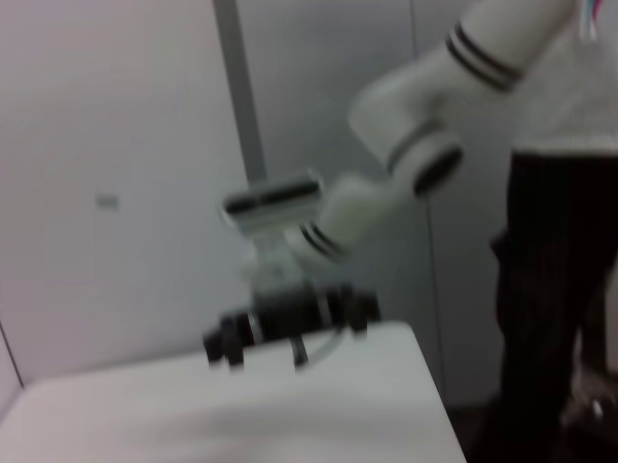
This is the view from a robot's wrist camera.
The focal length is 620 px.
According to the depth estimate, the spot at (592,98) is 106 cm from the camera.
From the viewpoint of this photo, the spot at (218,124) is 89 cm away.
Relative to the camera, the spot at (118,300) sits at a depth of 94 cm.
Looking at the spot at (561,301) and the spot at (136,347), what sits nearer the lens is the spot at (136,347).
